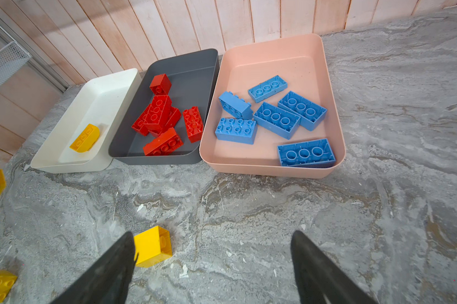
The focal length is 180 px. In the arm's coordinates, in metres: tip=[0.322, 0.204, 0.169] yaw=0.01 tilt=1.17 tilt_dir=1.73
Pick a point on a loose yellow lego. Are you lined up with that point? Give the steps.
Loose yellow lego: at (152, 246)
Going straight down, the gripper lands at: (253, 270)
Gap right in the picture ≈ -0.116 m
Gap up in the picture ≈ 0.024 m
Picture right, in the arm's axes = (cos(yaw), sin(yaw)) = (cos(0.01), sin(0.01)) = (1.000, 0.010)
Picture up, in the arm's axes = (-sin(yaw), cos(yaw)) = (-0.010, 1.000)
Move = gap right * picture right + gap up * picture up = -0.116 * (1.000, 0.010) + 0.024 * (-0.010, 1.000) = (-0.116, 0.023) m
Goal = tip + move = (0.322, 0.204) + (-0.116, 0.023) = (0.206, 0.227) m
Distance to move = sqrt((-0.116)^2 + 0.023^2) = 0.118 m
Lined up (within 0.02 m)? 0.118 >= 0.02, so no
